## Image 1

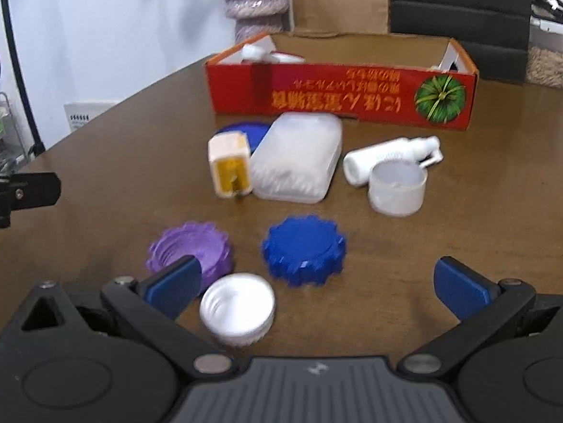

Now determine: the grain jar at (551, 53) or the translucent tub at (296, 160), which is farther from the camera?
grain jar
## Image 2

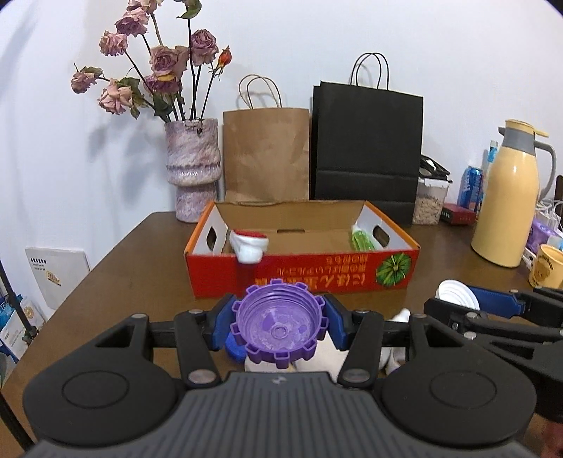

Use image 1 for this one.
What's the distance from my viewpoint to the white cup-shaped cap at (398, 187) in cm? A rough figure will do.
26
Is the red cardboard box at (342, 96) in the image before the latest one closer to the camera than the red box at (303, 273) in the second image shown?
no
